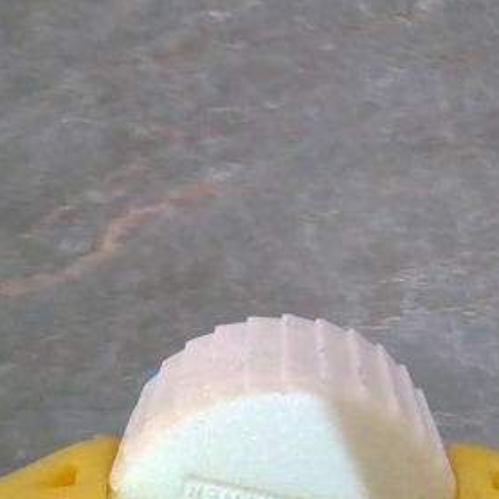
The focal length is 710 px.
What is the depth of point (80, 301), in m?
0.418
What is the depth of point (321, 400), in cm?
7.6
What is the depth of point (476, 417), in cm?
32.7
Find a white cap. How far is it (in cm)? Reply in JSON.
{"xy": [281, 478], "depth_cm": 7.8}
